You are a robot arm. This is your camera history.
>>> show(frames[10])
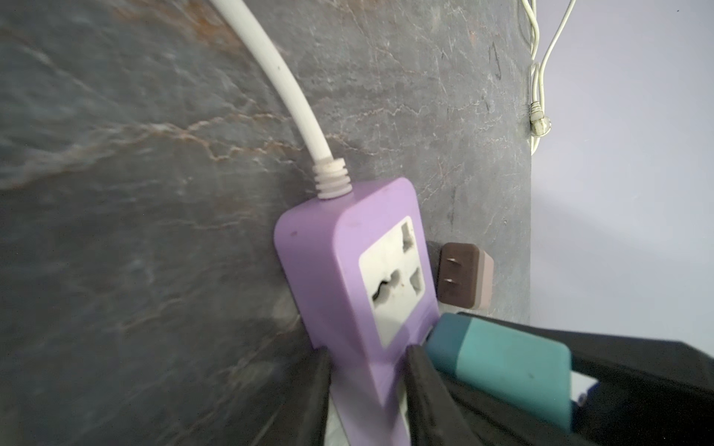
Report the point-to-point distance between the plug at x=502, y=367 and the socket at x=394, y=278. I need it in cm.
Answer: 4.5 cm
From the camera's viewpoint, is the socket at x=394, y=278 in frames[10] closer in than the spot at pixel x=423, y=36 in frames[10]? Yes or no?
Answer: yes
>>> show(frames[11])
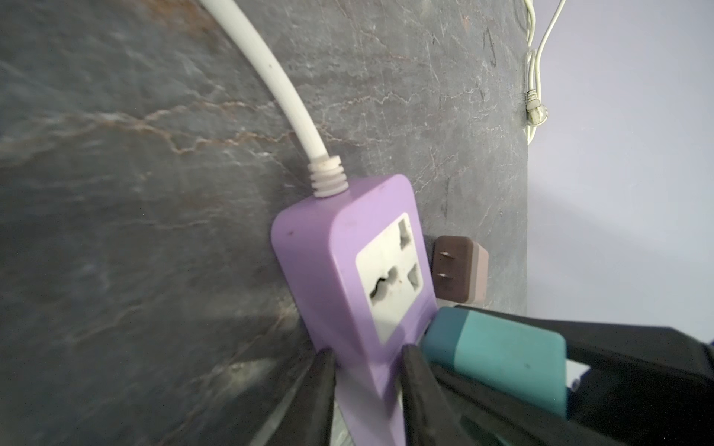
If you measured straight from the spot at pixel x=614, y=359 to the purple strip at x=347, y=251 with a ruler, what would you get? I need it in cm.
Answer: 10.0 cm
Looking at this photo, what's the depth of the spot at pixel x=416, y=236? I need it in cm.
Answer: 10.4 cm
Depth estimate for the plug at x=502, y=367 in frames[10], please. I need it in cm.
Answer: 8.6 cm
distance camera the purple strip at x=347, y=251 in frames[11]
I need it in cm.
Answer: 7.4 cm
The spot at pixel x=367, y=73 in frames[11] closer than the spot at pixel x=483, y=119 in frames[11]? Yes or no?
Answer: yes
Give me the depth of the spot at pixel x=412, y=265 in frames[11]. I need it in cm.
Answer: 10.2 cm
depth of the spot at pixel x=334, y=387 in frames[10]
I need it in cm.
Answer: 9.8 cm
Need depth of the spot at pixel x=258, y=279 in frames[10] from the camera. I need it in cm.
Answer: 8.6 cm
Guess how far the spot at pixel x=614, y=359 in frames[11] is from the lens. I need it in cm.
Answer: 8.7 cm
